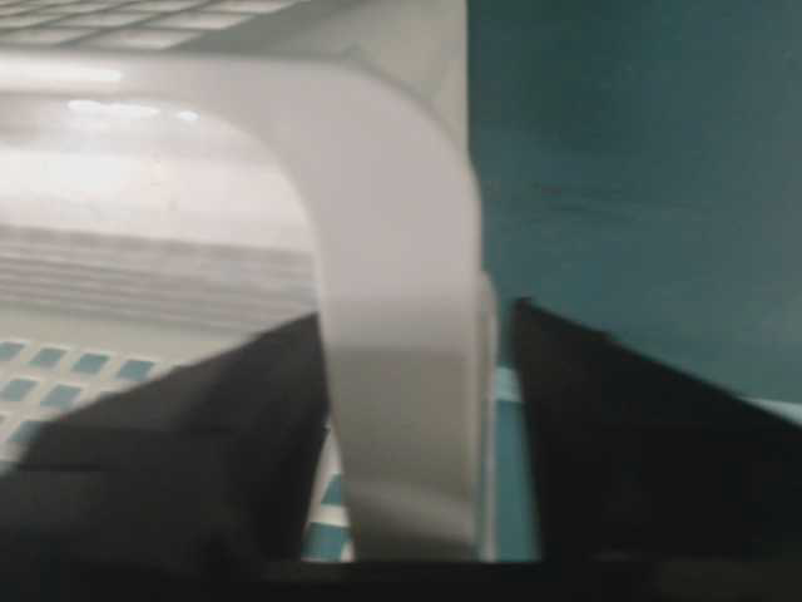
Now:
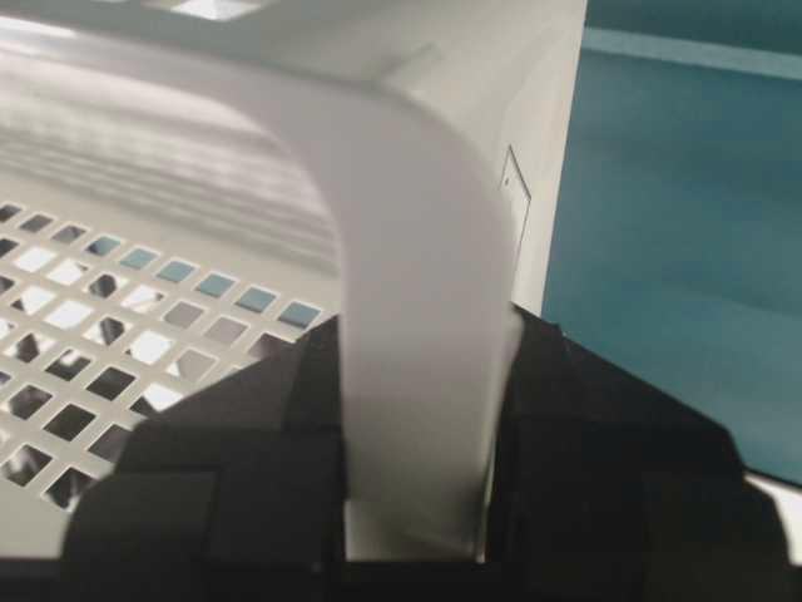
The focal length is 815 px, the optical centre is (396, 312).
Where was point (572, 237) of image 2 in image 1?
out of view
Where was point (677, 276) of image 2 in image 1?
out of view
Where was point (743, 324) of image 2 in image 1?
out of view
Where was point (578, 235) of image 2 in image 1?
out of view
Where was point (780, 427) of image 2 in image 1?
out of view
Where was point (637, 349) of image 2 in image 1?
out of view
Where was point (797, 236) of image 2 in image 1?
out of view
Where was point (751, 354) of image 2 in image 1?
out of view
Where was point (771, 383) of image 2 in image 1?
out of view
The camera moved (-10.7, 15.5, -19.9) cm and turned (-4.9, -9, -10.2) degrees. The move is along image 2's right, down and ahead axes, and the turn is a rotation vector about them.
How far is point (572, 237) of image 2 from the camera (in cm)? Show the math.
Same point in image 1: out of view, so can't triangulate
Estimated depth ≈ 55.3 cm
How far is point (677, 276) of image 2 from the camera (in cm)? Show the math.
Same point in image 1: out of view, so can't triangulate
Estimated depth ≈ 52.9 cm
